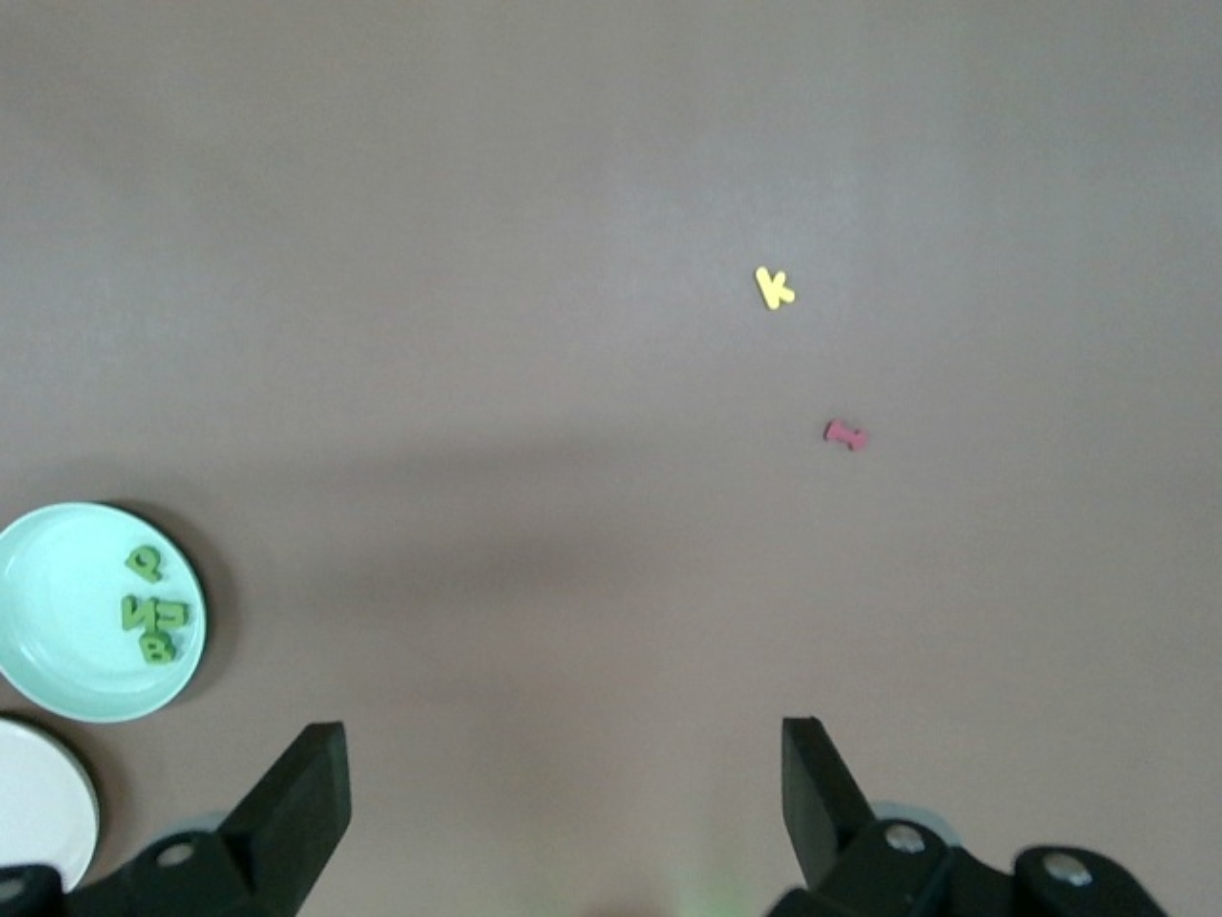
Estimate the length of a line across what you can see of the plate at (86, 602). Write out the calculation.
True size ~ 19.7 cm
Edge pixels: (103, 507), (103, 721)
Apparent size = 721 - 507 = 214 px
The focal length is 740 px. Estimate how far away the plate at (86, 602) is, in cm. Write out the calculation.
Distance from the camera = focal length * true size / apparent size = 740 * 19.7 / 214 = 68.1 cm
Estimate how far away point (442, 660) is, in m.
0.66
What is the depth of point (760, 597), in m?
0.65
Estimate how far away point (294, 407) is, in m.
0.63
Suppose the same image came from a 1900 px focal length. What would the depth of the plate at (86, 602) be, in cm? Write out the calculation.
Distance from the camera = focal length * true size / apparent size = 1900 * 19.7 / 214 = 174.9 cm
